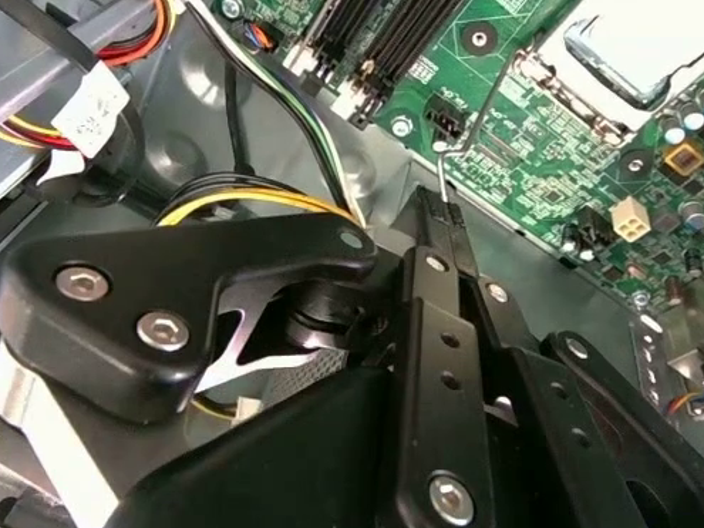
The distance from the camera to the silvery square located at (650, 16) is 16.3 cm.
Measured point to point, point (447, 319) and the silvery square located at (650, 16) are 12.9 cm apart.
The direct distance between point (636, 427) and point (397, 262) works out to 5.8 cm.
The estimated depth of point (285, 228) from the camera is 10.9 cm.
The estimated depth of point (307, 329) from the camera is 11.3 cm.
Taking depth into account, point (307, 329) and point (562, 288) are 16.5 cm apart.
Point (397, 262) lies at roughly 12.5 cm from the camera.
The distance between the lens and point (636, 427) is 10.1 cm.
